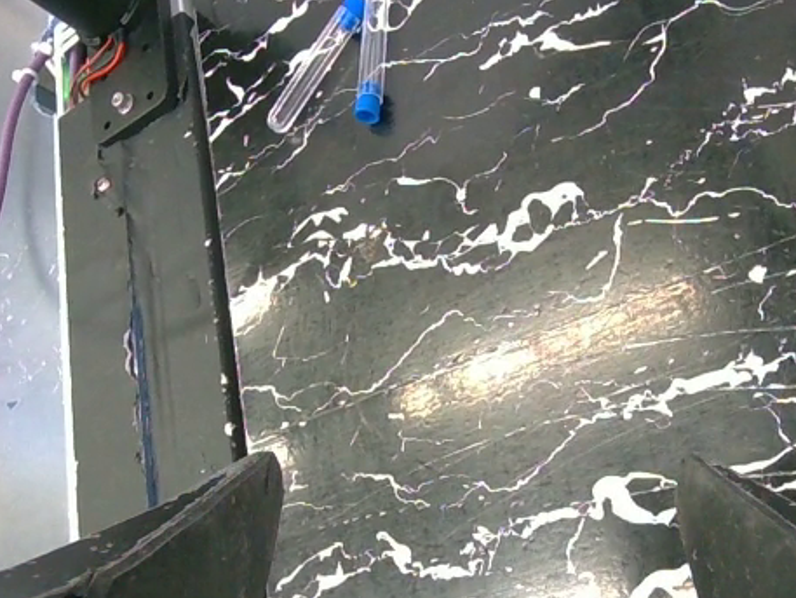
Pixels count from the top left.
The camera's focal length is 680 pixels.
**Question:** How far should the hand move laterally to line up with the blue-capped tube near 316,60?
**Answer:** 9.2 cm left.

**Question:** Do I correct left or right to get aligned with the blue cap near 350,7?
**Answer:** Left.

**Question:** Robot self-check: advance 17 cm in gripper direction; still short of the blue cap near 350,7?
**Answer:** Yes.

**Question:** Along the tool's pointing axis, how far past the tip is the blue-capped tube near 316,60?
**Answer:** 30.4 cm.

